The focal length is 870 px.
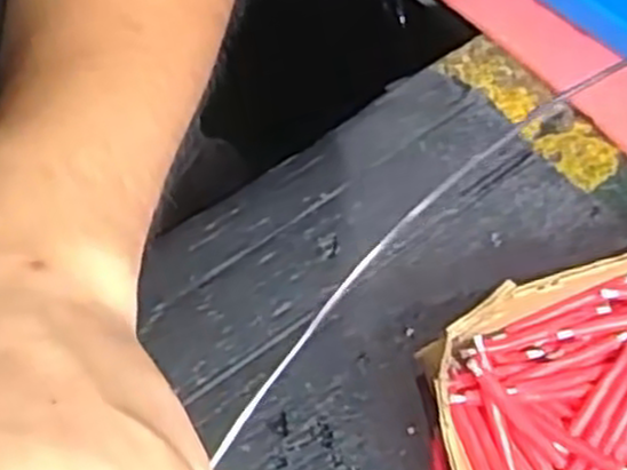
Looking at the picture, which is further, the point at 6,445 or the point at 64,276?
the point at 64,276

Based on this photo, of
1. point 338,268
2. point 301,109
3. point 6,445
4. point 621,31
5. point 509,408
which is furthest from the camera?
point 301,109

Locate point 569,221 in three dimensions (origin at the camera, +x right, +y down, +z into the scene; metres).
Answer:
(0.108, -0.005, 0.391)

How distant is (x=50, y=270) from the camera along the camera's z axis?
208 mm

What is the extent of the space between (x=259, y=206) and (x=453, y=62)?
132 millimetres

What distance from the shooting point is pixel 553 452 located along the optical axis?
316 mm

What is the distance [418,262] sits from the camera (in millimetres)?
371

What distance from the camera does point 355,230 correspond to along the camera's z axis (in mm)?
372

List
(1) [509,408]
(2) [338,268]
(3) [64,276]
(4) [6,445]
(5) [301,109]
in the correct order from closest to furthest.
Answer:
(4) [6,445] < (3) [64,276] < (1) [509,408] < (2) [338,268] < (5) [301,109]

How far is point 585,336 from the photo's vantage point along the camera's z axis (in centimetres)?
32.6

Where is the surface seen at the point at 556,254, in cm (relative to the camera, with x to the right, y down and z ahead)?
(10.0, 0.9, 37.9)

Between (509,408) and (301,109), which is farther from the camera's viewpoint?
(301,109)

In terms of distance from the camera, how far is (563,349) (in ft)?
1.079

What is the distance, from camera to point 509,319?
332 mm

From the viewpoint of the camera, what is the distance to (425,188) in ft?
1.283

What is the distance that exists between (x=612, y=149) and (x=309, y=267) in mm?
155

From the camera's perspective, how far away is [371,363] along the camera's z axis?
340 mm

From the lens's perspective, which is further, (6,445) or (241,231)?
(241,231)

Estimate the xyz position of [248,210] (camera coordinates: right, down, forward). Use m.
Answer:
(-0.028, -0.010, 0.373)

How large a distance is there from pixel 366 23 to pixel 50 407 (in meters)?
0.545

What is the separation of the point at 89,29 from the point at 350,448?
17.3 cm

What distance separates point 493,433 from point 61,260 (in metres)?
0.173

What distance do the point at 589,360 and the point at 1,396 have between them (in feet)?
0.743
